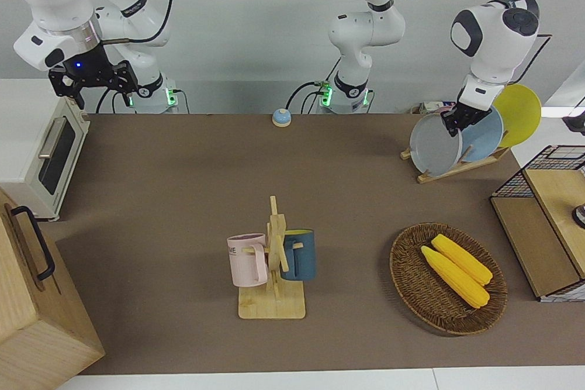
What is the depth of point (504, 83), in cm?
80.3
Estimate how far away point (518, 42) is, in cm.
71.4
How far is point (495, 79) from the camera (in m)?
0.792
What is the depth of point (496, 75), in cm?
78.4
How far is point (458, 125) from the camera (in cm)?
96.0
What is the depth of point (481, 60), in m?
0.787
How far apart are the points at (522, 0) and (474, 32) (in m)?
0.136
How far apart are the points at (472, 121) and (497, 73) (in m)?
0.194
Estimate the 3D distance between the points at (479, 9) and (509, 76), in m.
0.161
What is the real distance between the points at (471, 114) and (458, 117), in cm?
3.3
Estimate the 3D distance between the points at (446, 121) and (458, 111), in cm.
3.6
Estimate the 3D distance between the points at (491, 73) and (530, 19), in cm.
11.6
